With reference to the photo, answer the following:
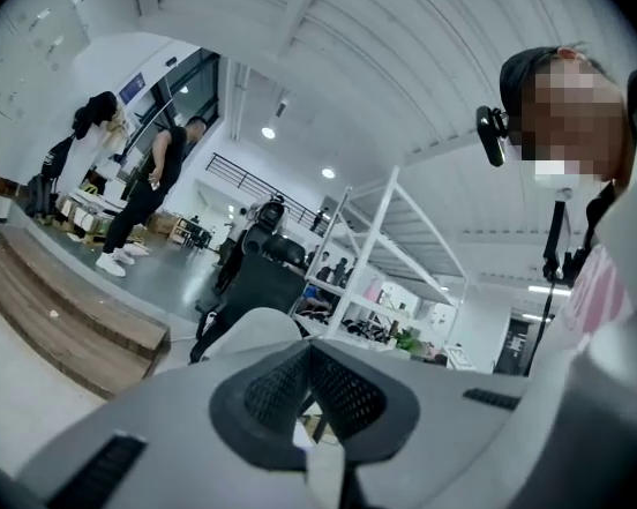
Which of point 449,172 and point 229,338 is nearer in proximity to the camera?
point 229,338

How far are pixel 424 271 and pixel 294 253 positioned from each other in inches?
42.36

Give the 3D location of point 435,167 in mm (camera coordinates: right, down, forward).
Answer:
(1500, -1094, 1863)

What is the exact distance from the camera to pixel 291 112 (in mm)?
4308

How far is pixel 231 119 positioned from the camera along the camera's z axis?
15.728 ft

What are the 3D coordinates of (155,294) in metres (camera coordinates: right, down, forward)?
(-1.359, 0.342, 1.088)

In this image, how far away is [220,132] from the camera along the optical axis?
4918 mm

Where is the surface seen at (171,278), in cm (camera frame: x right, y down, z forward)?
(-169.4, 28.4, 161.2)

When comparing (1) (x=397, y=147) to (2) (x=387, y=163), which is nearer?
(1) (x=397, y=147)

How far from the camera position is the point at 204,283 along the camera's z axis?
2177mm

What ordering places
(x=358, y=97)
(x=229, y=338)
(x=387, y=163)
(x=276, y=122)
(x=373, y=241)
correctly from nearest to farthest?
(x=229, y=338) → (x=373, y=241) → (x=358, y=97) → (x=387, y=163) → (x=276, y=122)

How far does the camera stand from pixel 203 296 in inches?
68.65

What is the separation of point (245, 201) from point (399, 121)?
19.842 ft

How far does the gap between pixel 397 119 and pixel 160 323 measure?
2.873 meters

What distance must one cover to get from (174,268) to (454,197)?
4.141 metres

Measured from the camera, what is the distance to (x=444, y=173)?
1868mm

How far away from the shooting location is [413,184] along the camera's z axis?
2.316m

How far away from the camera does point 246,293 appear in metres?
1.116

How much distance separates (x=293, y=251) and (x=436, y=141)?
1.952m

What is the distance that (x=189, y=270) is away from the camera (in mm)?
2317

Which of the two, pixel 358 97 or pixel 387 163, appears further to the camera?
pixel 387 163

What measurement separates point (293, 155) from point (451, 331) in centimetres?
721.5

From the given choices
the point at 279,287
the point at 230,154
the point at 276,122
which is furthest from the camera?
the point at 230,154
